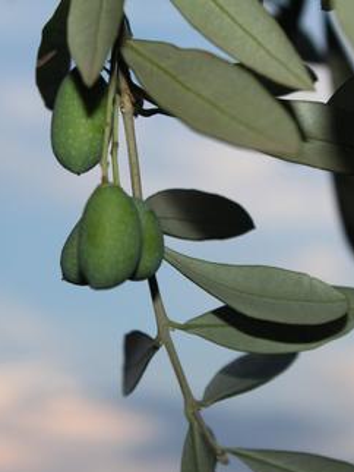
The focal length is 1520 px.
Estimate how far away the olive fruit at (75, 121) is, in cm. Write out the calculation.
Endpoints: (76, 70), (64, 168)
Actual size: about 2.2 cm
Size in the image = sqrt((76 - 64)^2 + (168 - 70)^2) = 99 px
Depth = focal length * actual size / size in the image = 1520 * 2.2 / 99 = 33.8 cm
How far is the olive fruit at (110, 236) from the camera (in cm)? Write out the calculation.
Endpoints: (108, 182), (108, 289)
Actual size: about 2.3 cm
Size in the image = 289 - 182 = 107 px
Depth = focal length * actual size / size in the image = 1520 * 2.3 / 107 = 32.7 cm
